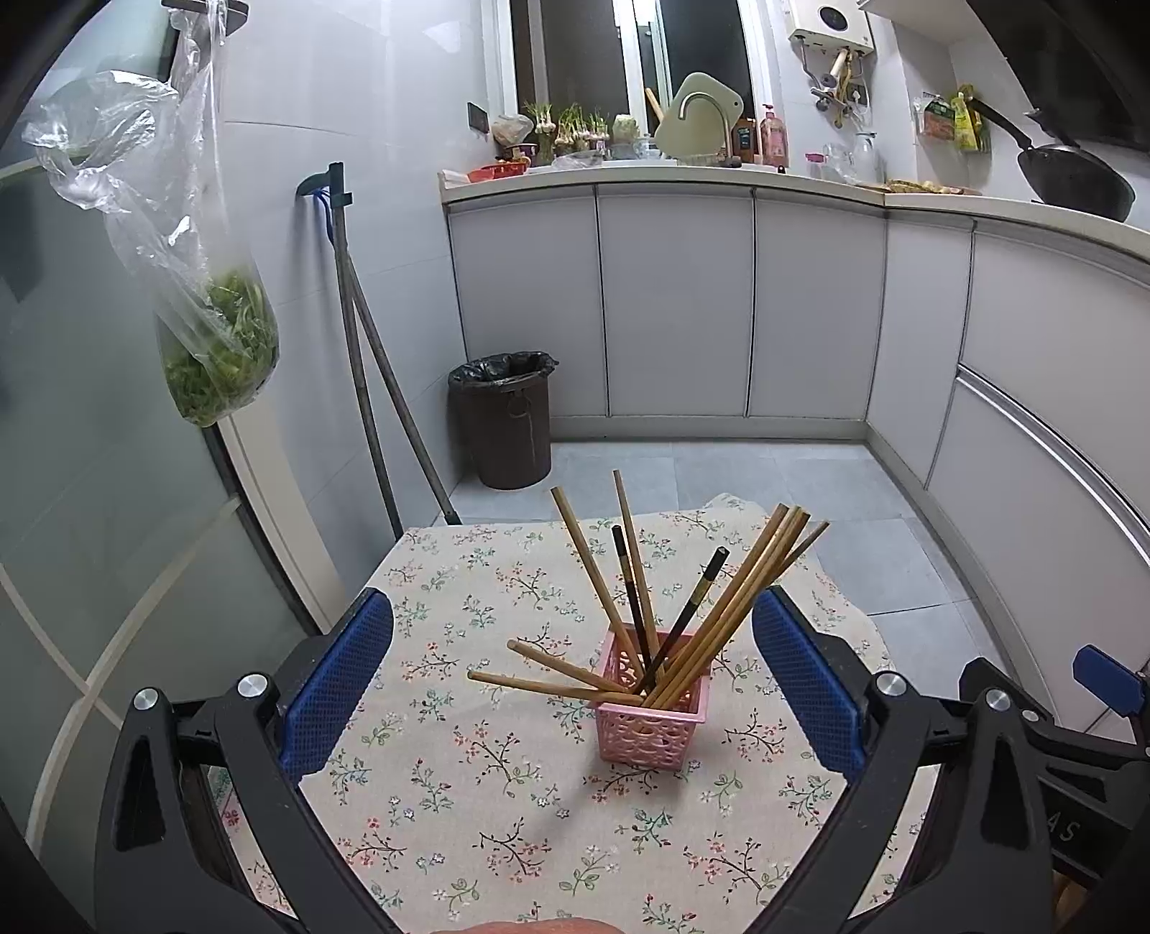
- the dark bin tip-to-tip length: 36.4 centimetres
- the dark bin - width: 22.1 centimetres
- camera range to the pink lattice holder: 27.0 centimetres
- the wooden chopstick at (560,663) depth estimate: 22.6 centimetres
